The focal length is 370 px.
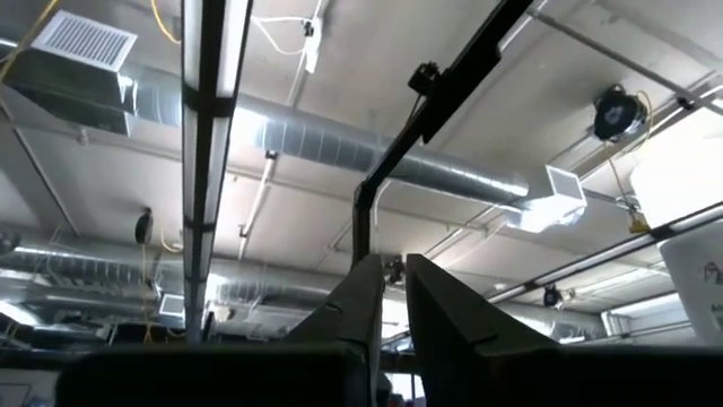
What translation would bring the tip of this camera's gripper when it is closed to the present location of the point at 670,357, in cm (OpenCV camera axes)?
(2.0, -0.4, -7.4)

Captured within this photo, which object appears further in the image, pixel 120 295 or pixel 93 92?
pixel 120 295

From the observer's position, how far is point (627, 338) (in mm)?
5403

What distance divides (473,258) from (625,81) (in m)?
2.51

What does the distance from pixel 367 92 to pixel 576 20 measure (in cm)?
127.8

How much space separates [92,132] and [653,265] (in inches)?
242.27

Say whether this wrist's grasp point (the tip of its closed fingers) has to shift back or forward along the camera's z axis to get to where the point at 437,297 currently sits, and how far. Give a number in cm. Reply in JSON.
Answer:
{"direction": "back", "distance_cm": 3.3}

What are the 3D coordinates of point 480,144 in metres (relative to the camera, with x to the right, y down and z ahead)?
(0.911, -0.492, 2.871)

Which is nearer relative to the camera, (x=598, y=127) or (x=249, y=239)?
(x=598, y=127)

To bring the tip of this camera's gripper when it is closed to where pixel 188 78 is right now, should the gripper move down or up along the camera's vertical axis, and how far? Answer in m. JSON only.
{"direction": "up", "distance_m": 0.519}

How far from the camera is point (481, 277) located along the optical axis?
15.677 feet

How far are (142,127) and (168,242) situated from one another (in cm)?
184.0

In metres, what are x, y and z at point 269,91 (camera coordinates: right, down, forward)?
(-0.643, -0.783, 2.473)

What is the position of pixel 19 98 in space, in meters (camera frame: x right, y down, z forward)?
(-2.511, -0.786, 2.646)

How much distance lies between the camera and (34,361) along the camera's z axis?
4778 millimetres

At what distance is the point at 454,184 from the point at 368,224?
1.61 meters

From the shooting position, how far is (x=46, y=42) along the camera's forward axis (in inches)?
69.59

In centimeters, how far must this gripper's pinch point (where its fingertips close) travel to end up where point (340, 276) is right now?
492.5

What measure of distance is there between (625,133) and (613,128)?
3.07 inches

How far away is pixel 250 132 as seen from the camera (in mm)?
2115

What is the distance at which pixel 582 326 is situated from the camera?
562.6 centimetres

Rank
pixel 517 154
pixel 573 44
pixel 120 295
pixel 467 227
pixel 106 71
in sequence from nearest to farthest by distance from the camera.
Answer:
pixel 106 71
pixel 573 44
pixel 517 154
pixel 467 227
pixel 120 295

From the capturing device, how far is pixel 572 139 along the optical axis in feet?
9.13

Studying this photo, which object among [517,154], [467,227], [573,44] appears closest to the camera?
[573,44]

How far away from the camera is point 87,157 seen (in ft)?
10.27

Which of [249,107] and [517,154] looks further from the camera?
[517,154]

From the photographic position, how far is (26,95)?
1.94 meters
